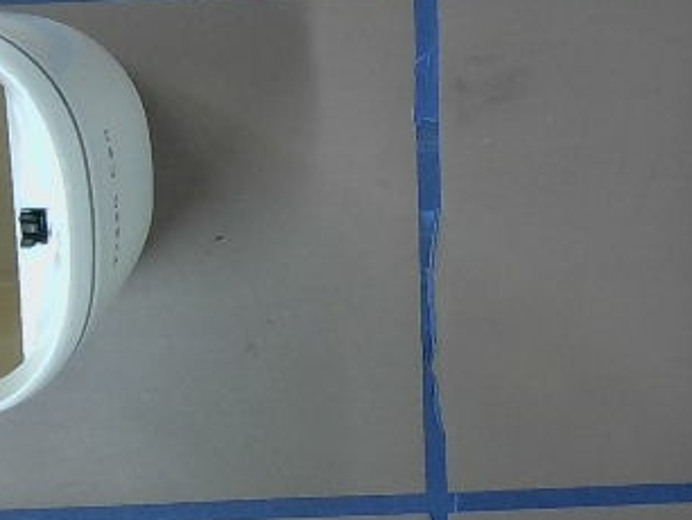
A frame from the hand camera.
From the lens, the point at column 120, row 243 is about 15.1 inches away.
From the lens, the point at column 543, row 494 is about 19.2 inches away.
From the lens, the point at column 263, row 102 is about 17.5 inches away.
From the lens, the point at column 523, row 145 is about 17.5 inches away.
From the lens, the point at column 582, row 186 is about 17.7 inches away.
